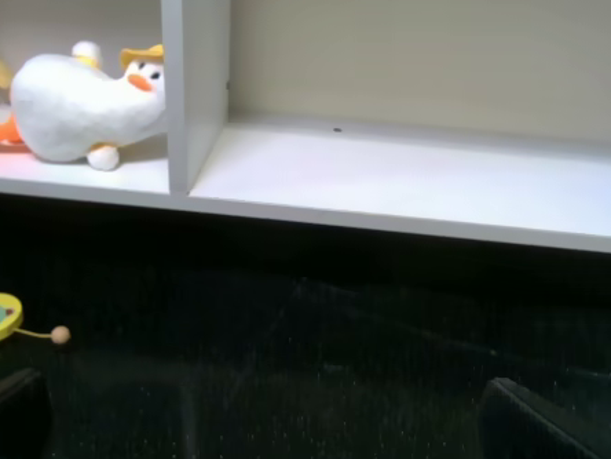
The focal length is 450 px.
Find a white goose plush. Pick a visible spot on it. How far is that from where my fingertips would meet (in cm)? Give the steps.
Where the fingertips would meet: pixel (266, 381), depth ≈ 9.9 cm
White goose plush: pixel (84, 113), depth ≈ 32.1 cm
Forward = object depth - fingertip depth = 32.1 - 9.9 = 22.2 cm
Right of the fingertips ≈ -12.9 cm
Down from the fingertips ≈ -12.3 cm
Straight-line distance = √(forward² + right² + down²) = √(22.2² + (-12.9)² + (-12.3)²) = 28.5 cm
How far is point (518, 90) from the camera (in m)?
0.434
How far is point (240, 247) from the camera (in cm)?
42.4
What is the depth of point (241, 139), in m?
0.407
